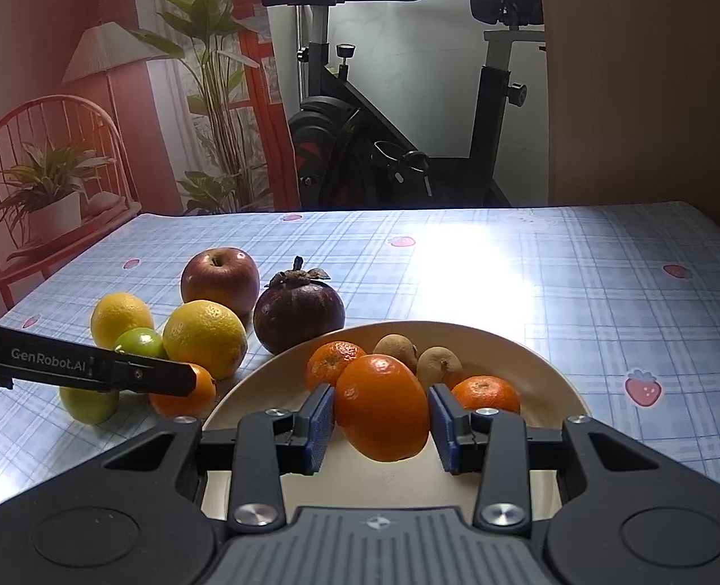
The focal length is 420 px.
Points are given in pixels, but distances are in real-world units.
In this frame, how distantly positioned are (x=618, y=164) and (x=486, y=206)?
57.2cm

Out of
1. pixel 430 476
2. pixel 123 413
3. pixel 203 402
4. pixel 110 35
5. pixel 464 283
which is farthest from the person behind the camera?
pixel 110 35

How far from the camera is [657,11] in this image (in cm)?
32.0

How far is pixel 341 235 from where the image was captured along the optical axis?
456 mm

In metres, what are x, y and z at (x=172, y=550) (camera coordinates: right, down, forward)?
(-0.026, 0.035, 0.046)

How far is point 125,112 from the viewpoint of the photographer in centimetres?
85.0

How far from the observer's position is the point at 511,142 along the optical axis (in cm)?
114.7

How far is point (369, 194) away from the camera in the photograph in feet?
4.057

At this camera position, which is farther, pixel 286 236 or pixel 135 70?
pixel 135 70

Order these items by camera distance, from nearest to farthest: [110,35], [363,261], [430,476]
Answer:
[430,476] → [363,261] → [110,35]

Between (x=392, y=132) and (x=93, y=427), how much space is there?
1014 millimetres

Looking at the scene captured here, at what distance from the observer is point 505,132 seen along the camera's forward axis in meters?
1.140

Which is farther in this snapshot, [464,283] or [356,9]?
[356,9]

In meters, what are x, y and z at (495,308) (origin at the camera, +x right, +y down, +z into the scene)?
(0.100, 0.012, 0.303)

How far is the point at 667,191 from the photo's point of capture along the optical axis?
1.406 feet

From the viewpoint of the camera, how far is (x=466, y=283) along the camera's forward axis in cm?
33.8

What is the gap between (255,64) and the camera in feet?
3.457

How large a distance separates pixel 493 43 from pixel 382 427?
910mm

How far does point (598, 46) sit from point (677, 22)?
114mm

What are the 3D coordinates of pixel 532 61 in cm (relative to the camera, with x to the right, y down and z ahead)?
(46.9, -63.7, 97.7)

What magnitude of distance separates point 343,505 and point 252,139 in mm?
1127

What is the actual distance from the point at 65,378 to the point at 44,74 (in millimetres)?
951
